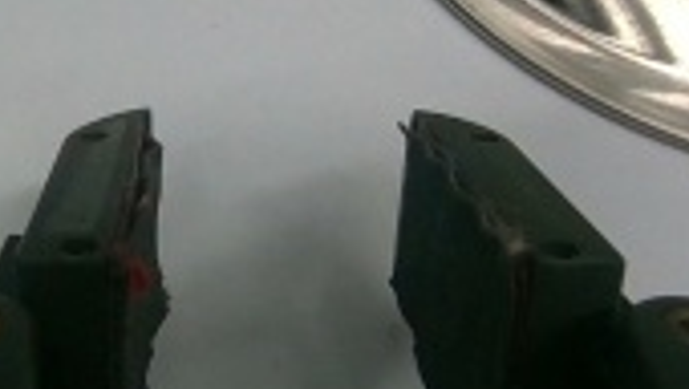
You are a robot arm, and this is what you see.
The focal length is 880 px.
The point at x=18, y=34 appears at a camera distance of 5.3 inches.
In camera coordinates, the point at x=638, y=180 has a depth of 5.3 inches.
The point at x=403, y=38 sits 5.6 inches from the camera.
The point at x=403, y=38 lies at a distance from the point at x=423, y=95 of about 0.5 inches.
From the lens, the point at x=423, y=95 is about 5.4 inches away.
